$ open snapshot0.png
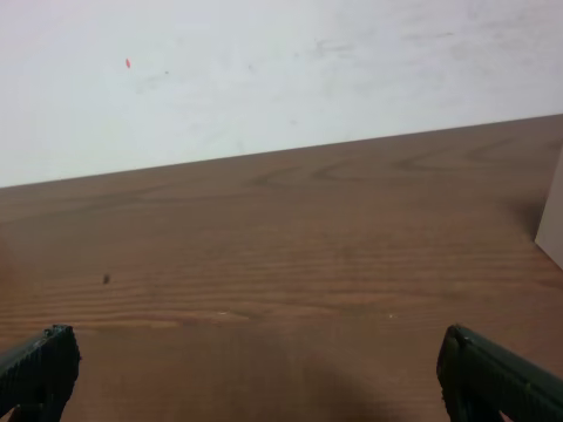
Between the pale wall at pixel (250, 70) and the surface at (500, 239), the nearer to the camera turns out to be the surface at (500, 239).
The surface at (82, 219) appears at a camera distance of 49.9 centimeters.
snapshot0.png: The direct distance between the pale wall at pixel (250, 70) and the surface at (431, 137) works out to 28.9 centimeters.
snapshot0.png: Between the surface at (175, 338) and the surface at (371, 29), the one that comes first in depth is the surface at (175, 338).
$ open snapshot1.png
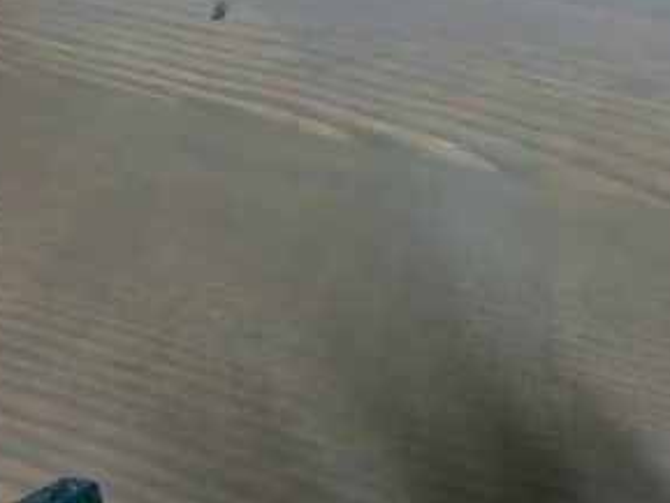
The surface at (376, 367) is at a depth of 24.9 centimeters.
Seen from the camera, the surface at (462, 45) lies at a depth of 36.6 centimeters.
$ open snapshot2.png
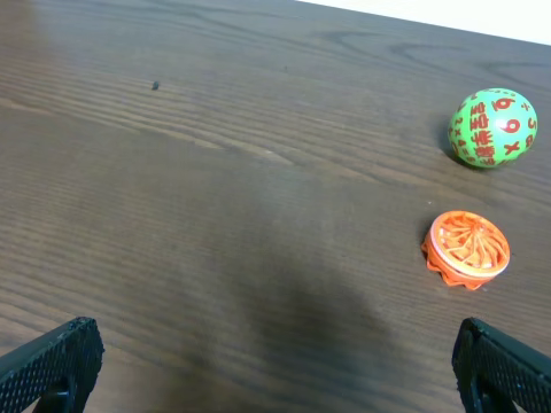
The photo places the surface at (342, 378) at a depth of 20.6 centimeters.
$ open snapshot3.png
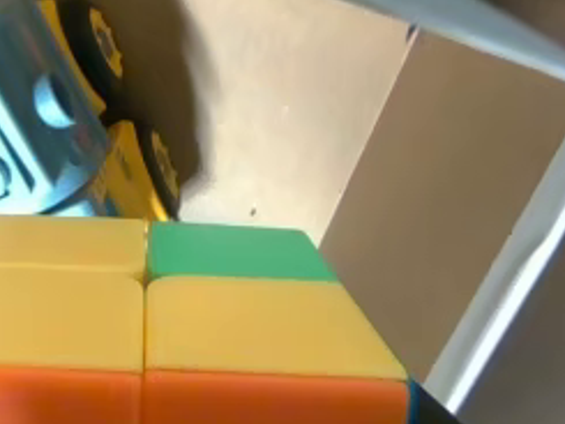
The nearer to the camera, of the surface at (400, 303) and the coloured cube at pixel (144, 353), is the coloured cube at pixel (144, 353).
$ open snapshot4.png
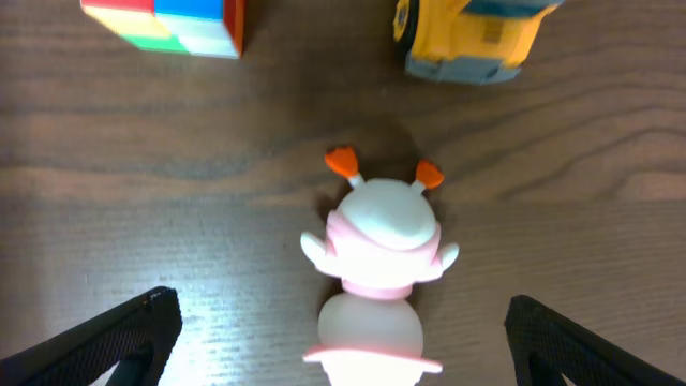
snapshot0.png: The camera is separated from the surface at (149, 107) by 56.2 centimeters.
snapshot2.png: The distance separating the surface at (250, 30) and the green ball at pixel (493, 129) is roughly 31.3 centimeters.
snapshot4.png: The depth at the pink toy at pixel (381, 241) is 15.1 centimeters.
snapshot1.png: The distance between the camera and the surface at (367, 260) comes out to 27.9 centimeters.
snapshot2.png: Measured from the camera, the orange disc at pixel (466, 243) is 24.5 centimeters away.
